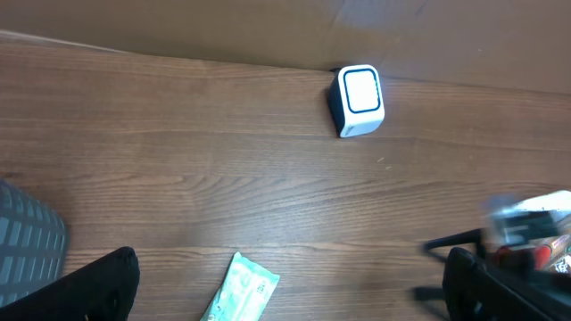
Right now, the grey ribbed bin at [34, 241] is 40cm from the gripper tips.
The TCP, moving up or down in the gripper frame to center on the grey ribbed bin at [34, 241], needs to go 17cm down.
